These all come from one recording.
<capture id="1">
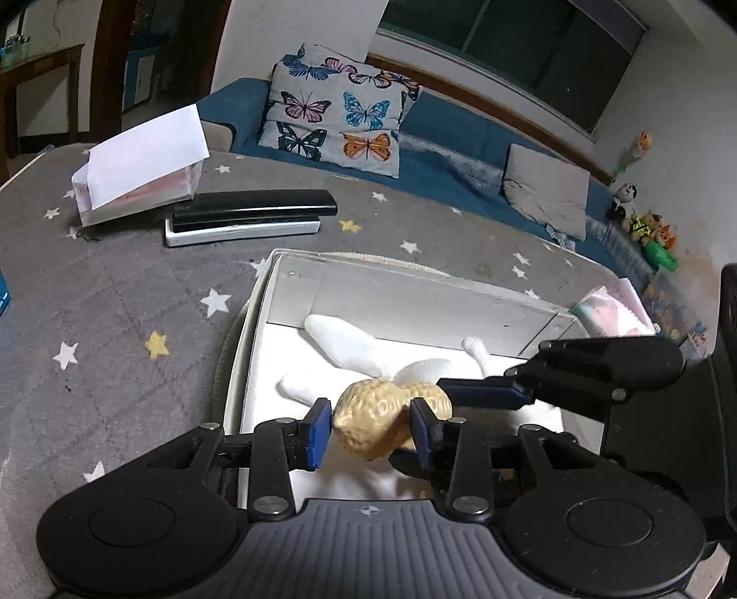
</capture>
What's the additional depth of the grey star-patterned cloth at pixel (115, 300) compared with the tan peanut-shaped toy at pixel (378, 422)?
0.071 meters
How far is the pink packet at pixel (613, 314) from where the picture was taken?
0.366 meters
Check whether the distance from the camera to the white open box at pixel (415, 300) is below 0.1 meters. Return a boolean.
False
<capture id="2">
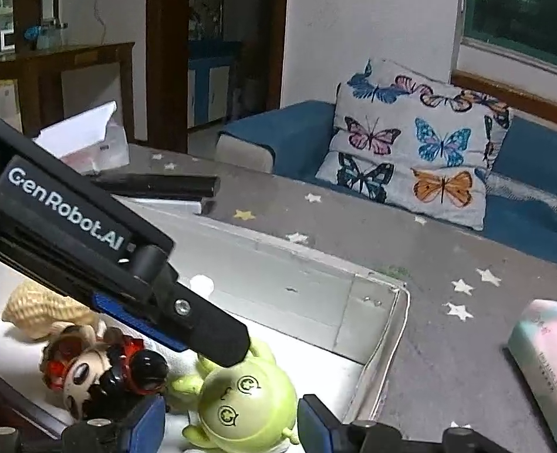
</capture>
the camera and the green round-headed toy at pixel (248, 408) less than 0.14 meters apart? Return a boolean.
False
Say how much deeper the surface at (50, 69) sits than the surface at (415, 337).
1.653 meters
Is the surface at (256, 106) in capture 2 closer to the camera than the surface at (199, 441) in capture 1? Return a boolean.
False
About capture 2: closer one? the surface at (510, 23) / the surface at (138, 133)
The surface at (510, 23)
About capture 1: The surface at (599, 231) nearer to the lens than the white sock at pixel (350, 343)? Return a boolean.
False
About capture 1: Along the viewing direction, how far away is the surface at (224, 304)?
0.253 meters
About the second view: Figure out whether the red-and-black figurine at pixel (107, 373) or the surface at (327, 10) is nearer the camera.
The red-and-black figurine at pixel (107, 373)
